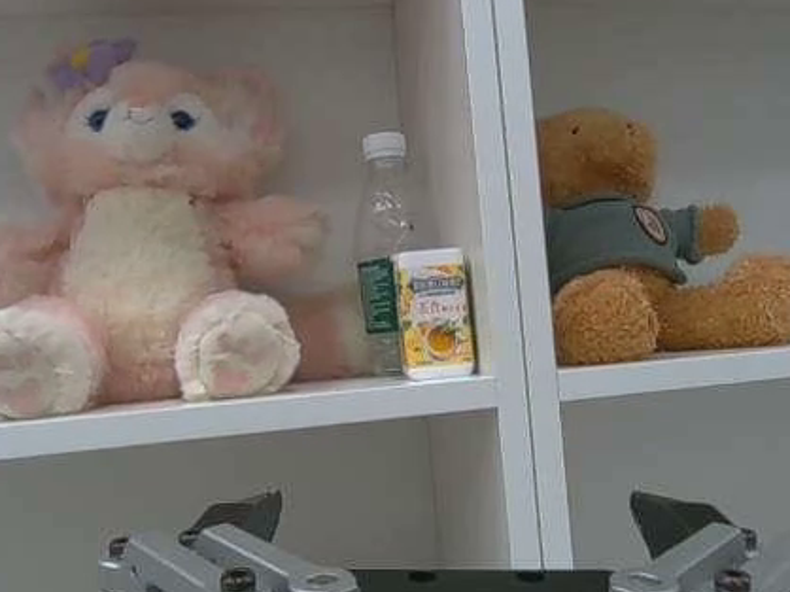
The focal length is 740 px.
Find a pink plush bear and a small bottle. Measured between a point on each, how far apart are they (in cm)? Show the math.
Pink plush bear: at (121, 307), depth ≈ 47.4 cm
Small bottle: at (433, 278), depth ≈ 45.4 cm
Offset in the image plane ≈ 20.1 cm
Depth offset = 47.4 − 45.4 = 2.0 cm
Distance = √(offset in the image plane² + depth offset²) = √(20.1² + 2.0²) = 20.2 cm
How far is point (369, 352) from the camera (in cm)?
54.5
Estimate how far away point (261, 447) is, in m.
0.631
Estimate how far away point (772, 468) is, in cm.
72.0
